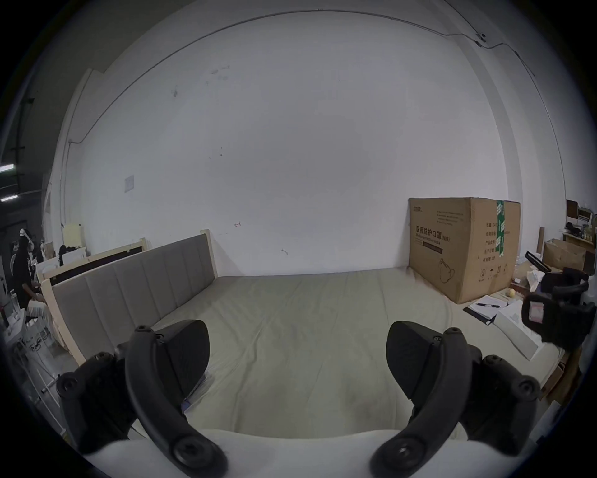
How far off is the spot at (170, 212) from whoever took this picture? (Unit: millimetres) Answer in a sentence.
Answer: From the viewpoint of this photo, the spot at (170, 212) is 1285 millimetres away.
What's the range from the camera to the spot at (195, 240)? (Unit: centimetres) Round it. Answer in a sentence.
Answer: In this image, the depth of the spot at (195, 240) is roughly 108 centimetres.
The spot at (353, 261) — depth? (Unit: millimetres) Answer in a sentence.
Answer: The camera sees the spot at (353, 261) at a depth of 1213 millimetres.
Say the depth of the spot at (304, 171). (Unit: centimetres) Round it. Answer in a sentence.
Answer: The spot at (304, 171) appears at a camera distance of 114 centimetres.
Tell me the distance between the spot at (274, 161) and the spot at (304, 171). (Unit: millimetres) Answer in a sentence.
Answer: Taking depth into account, the spot at (274, 161) and the spot at (304, 171) are 222 millimetres apart.
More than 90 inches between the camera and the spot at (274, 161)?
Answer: no
